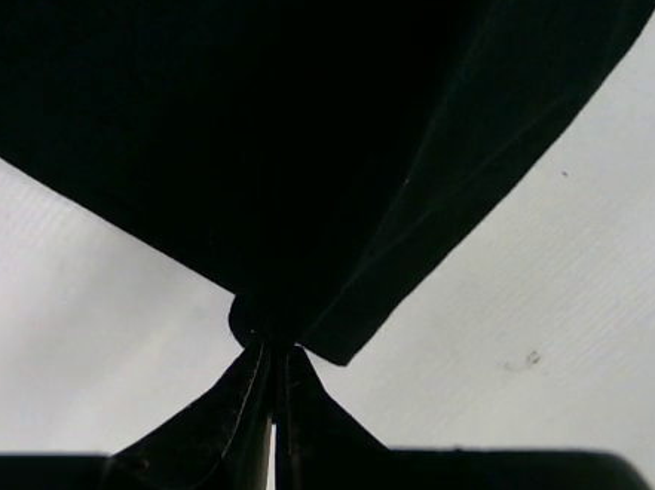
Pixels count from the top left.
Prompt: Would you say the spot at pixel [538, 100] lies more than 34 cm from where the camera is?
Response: no

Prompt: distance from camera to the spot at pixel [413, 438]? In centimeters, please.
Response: 27.0 cm

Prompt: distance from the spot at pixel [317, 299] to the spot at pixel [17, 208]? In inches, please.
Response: 4.6 in

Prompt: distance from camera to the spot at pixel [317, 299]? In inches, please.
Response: 8.9 in

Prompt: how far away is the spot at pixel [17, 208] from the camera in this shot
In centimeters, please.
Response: 20.8 cm

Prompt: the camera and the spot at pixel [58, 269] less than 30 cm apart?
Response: yes

